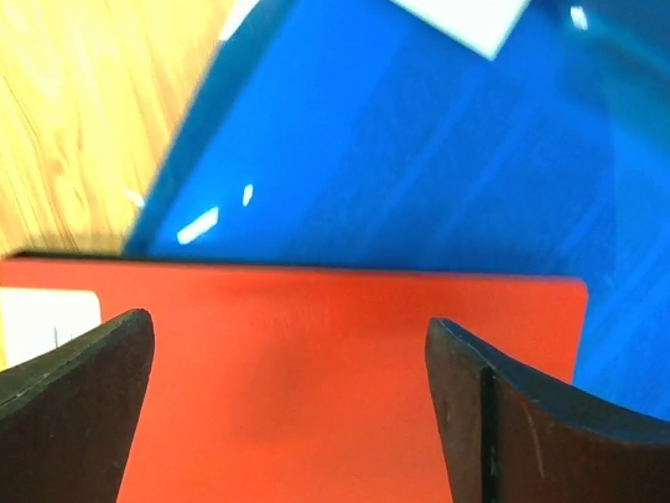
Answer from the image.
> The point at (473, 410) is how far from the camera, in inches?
Maybe 4.1 inches.
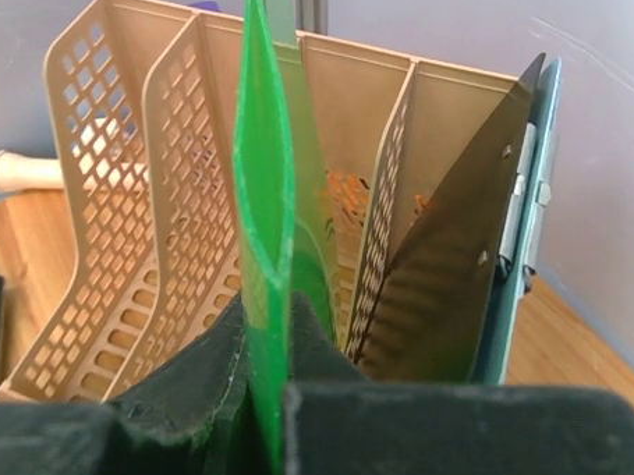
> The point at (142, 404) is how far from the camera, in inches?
Maybe 2.9 inches.
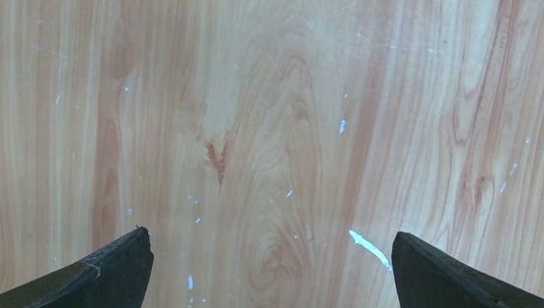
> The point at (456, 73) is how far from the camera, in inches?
Maybe 8.8 inches.
